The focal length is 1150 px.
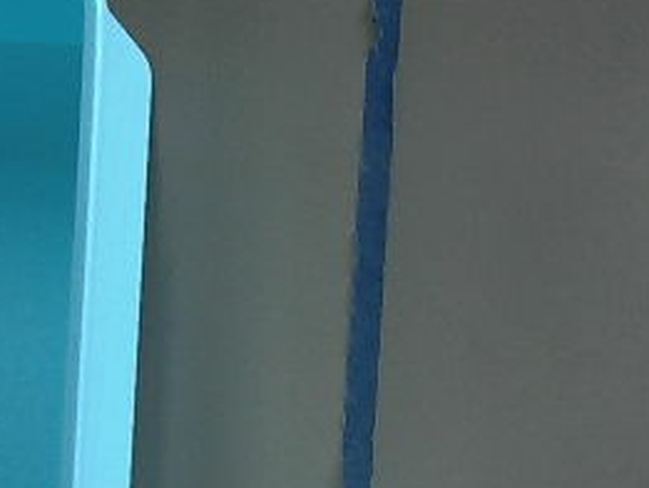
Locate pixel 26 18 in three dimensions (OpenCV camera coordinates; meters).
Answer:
(-0.087, -0.066, 0.338)

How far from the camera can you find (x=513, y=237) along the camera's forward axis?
0.375 m

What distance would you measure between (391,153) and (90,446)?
13.8 cm

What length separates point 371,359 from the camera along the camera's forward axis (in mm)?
379

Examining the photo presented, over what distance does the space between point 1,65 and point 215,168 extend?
0.252 feet

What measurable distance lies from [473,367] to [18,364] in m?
0.149

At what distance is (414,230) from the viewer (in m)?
0.377

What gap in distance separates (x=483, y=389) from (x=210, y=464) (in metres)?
0.093

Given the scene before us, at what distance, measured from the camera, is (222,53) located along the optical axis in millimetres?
377

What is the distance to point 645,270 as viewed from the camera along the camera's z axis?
1.224ft

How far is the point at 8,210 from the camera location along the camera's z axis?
379 millimetres

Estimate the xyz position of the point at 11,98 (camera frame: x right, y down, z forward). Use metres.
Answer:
(-0.102, -0.048, 0.377)

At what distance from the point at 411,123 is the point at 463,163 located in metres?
0.022

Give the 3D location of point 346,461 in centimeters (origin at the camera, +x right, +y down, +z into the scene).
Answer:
(0.7, 7.1, 38.1)

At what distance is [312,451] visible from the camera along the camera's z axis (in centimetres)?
38.1

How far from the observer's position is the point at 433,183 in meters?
0.376

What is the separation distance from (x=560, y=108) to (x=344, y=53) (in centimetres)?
7.3

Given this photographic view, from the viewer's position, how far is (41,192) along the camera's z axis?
14.90 inches
